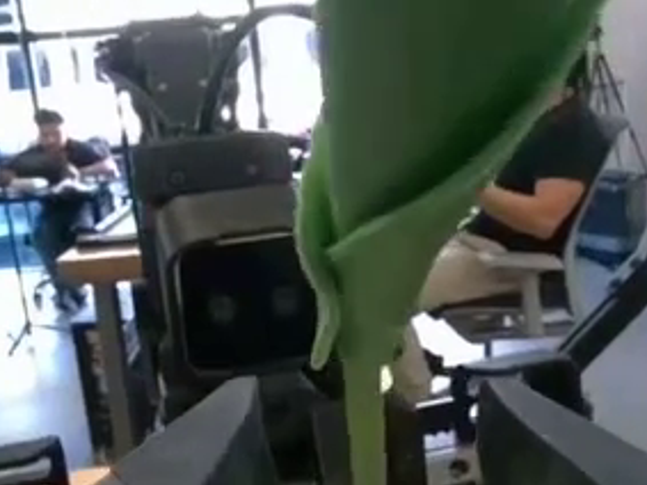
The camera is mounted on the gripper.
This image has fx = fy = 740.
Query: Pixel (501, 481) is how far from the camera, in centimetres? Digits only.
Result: 9.4
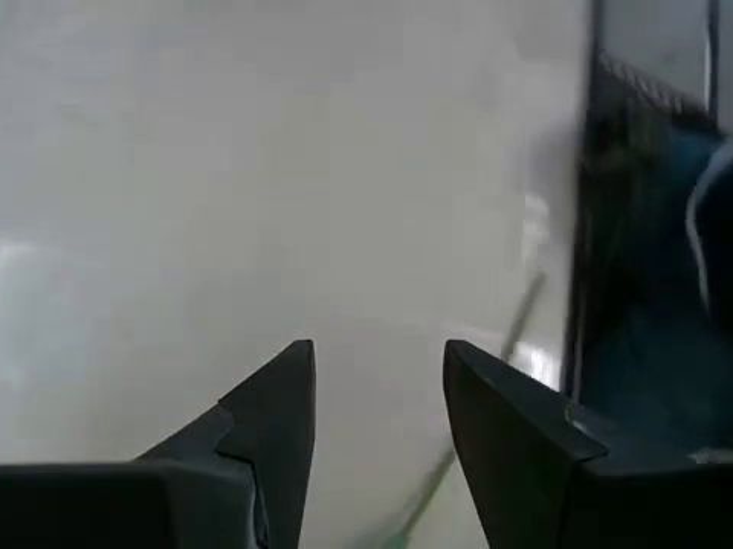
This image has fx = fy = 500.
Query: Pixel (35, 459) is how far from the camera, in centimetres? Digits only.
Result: 20.1
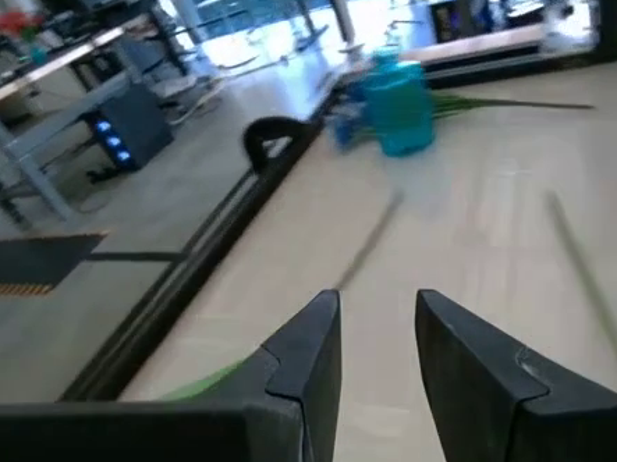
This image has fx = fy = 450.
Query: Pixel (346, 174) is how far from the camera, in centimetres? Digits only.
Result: 50.4
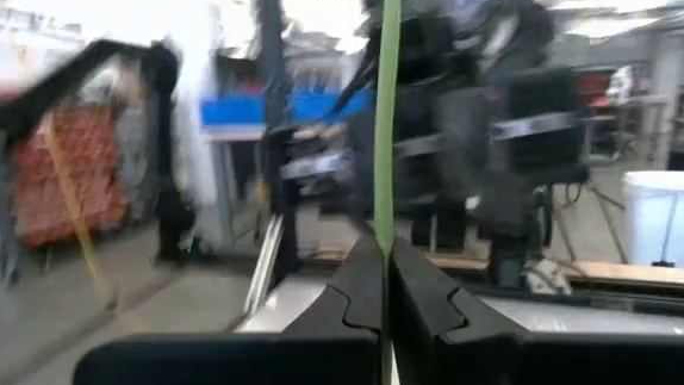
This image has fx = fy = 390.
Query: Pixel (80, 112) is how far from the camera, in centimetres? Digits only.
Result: 339.5
